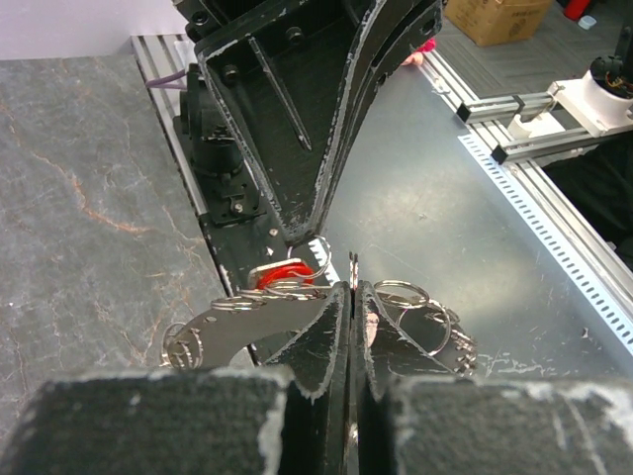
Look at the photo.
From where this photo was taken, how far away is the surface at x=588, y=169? 85.4 cm
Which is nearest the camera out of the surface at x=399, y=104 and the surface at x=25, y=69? the surface at x=25, y=69
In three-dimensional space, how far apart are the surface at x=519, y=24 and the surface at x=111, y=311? 320.5 cm
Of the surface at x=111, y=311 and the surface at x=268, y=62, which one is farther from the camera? the surface at x=111, y=311
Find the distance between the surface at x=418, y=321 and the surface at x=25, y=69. 70.3 cm
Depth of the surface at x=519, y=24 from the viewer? 277.7 cm
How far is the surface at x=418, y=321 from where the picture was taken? 16.2 cm
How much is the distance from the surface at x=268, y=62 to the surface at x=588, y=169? 91.2 cm
